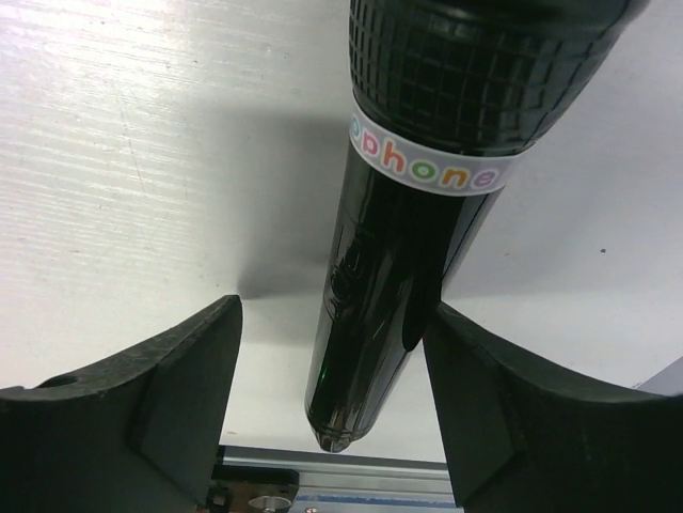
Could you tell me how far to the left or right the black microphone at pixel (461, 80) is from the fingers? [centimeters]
2.0 cm right, roughly.
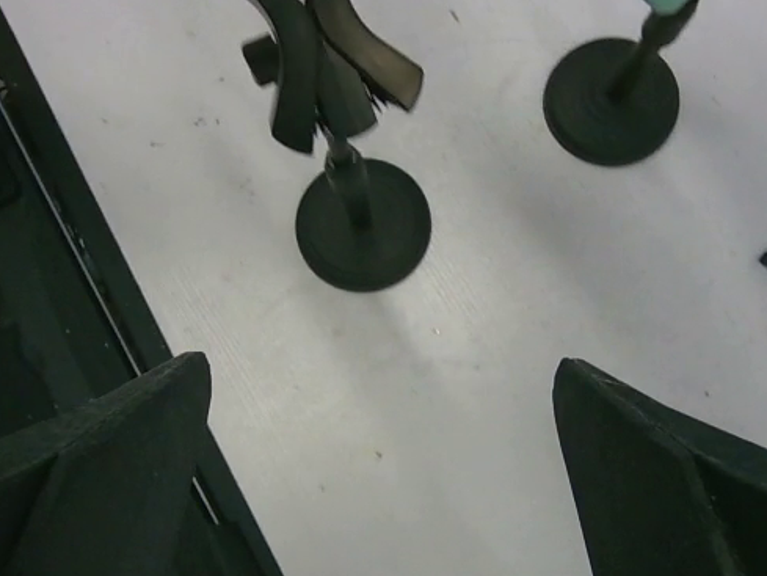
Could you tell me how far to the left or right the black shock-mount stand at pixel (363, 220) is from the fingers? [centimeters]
2.1 cm left, roughly.
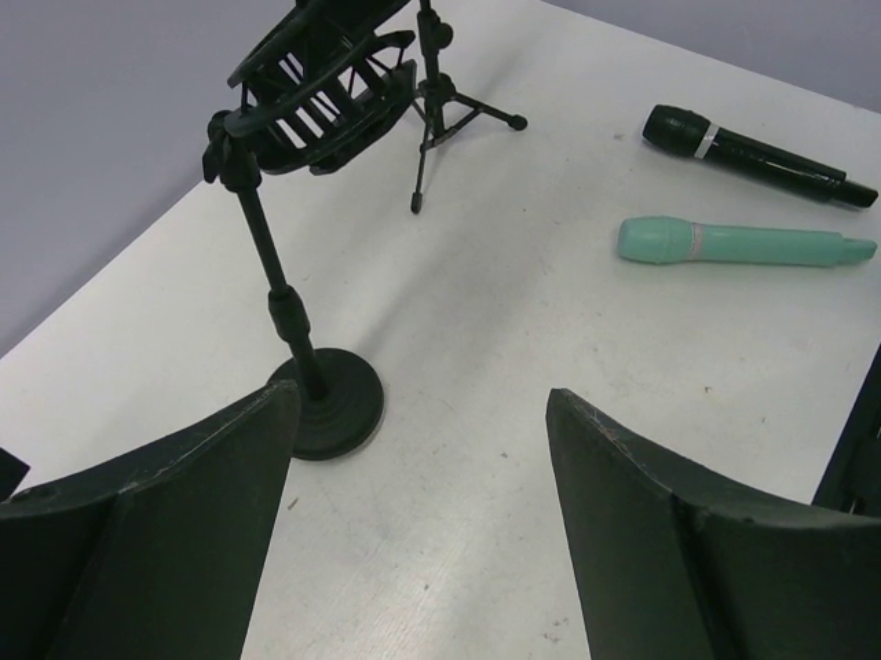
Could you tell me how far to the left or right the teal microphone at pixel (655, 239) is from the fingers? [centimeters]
20.8 cm right, roughly.
